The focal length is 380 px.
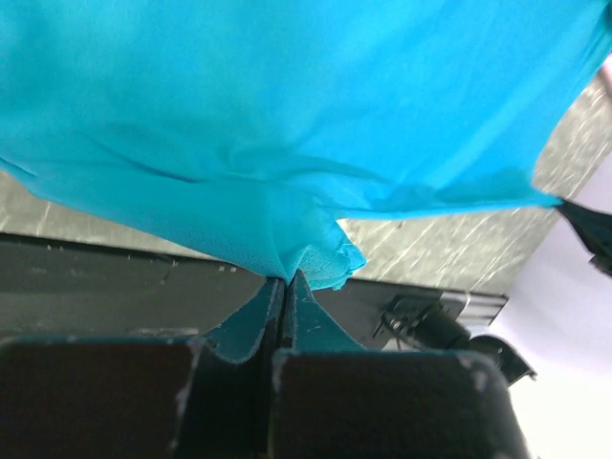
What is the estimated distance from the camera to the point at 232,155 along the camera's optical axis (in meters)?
0.254

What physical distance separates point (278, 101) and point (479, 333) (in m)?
0.696

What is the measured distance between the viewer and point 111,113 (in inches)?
8.08

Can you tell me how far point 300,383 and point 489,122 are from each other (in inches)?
16.83

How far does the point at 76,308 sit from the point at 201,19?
0.201m

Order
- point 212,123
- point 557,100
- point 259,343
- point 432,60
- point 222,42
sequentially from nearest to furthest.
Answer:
point 259,343, point 222,42, point 212,123, point 432,60, point 557,100

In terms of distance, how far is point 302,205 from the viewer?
0.989 ft

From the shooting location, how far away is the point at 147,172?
0.757 feet

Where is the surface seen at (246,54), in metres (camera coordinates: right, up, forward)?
(-0.035, 0.106, 0.224)

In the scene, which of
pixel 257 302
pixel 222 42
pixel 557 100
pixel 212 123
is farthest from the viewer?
pixel 557 100

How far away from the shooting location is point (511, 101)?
391 mm

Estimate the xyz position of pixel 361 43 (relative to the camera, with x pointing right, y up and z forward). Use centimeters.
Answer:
(4.0, 13.2, 26.1)

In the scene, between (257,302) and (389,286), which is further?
(389,286)

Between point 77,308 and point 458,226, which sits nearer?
point 77,308

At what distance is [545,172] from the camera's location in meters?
0.534

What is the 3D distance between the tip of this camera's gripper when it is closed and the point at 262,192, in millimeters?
137

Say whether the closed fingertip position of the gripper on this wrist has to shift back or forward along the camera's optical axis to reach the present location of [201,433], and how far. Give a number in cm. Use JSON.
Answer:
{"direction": "back", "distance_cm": 10.9}

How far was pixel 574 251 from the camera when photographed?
2.186 feet

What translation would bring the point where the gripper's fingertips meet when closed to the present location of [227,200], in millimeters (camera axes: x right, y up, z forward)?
(-48, 40, 111)

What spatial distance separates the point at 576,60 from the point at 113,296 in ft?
1.697

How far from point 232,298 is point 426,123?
0.235m

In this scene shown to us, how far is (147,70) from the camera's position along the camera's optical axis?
0.202m

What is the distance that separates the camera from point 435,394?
0.101 ft

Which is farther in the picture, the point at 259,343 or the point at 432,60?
the point at 432,60

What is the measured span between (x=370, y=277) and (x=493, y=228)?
231mm

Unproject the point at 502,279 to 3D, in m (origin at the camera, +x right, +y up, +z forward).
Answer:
(0.358, -0.086, 0.673)

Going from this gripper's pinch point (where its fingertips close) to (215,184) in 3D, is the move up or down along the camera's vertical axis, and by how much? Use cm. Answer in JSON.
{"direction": "up", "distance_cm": 5.0}
